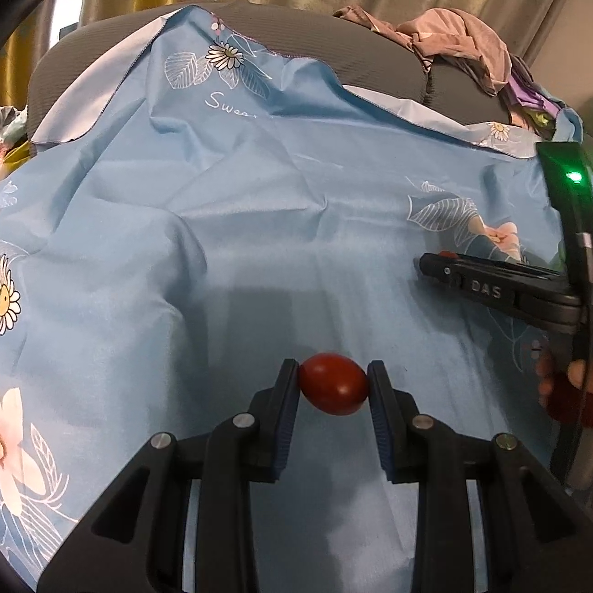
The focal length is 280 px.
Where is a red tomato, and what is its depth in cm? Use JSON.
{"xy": [332, 382], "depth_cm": 10.6}
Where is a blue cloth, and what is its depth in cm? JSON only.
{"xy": [241, 217], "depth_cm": 17.8}
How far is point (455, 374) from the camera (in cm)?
18.6
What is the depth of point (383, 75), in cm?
38.5
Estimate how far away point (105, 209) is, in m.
0.14
